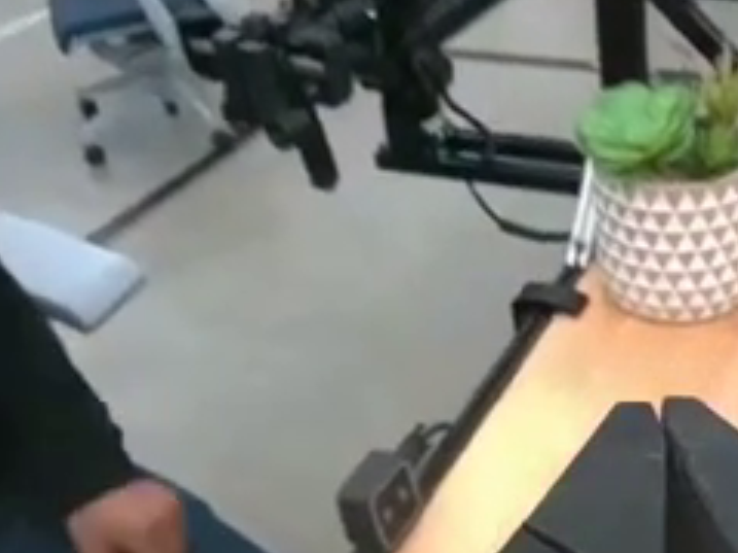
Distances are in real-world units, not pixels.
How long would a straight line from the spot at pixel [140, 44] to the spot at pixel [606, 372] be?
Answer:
The distance is about 2.77 meters.
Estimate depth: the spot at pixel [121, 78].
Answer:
That's 3.41 meters.
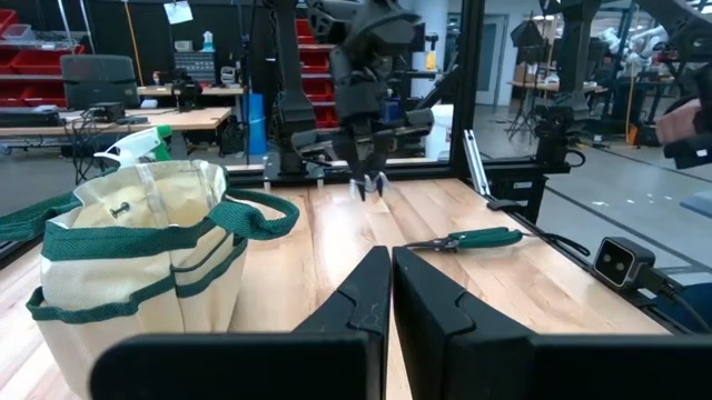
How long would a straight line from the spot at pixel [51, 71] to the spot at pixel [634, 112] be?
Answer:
The distance is about 5.63 meters.
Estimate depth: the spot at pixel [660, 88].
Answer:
That's 3.70 meters.
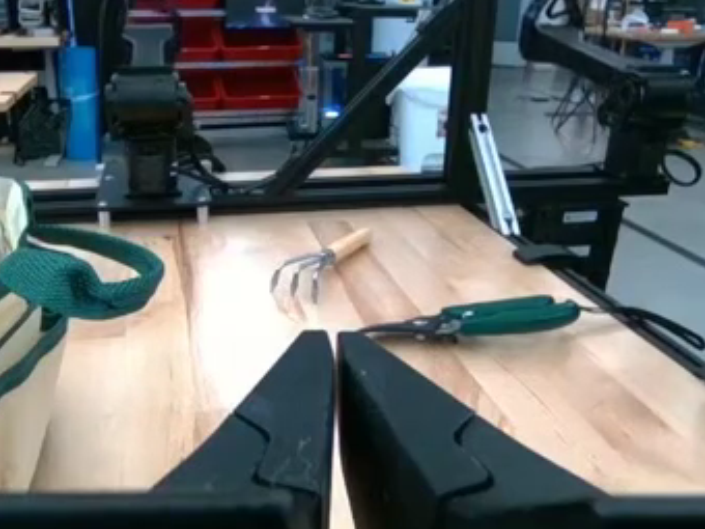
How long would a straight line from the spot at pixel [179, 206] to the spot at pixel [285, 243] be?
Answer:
The distance is about 0.13 meters.
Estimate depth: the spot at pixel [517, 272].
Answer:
That's 0.64 meters.
